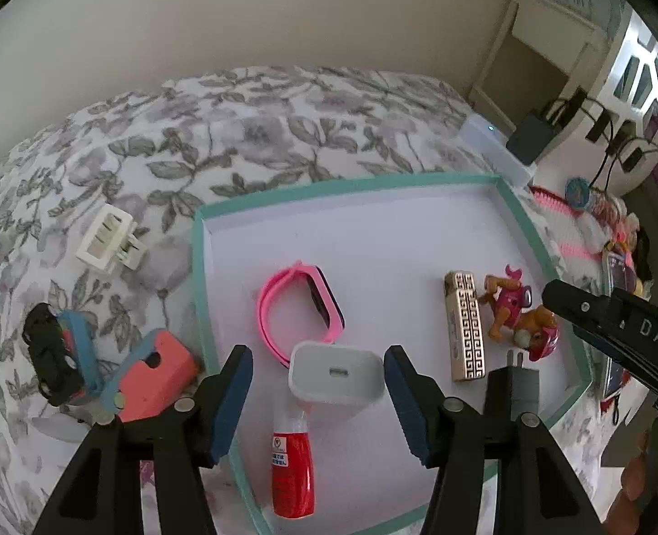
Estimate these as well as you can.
measured depth of the spot at pixel (x=407, y=327) (m): 0.187
the spot at pixel (x=322, y=502) camera depth (m): 0.127
the spot at pixel (x=348, y=497) to the spot at pixel (x=403, y=50) straight line (m): 0.598
the spot at pixel (x=294, y=223) range from camera (m): 0.212
measured depth of the spot at pixel (x=348, y=497) (m): 0.130
nearer to lens (the spot at pixel (x=392, y=80) / the spot at pixel (x=365, y=292)): spot at pixel (x=365, y=292)
the spot at pixel (x=294, y=223)–the spot at pixel (x=365, y=292) distance (m): 0.075
camera depth of the spot at pixel (x=403, y=50) (m): 0.375
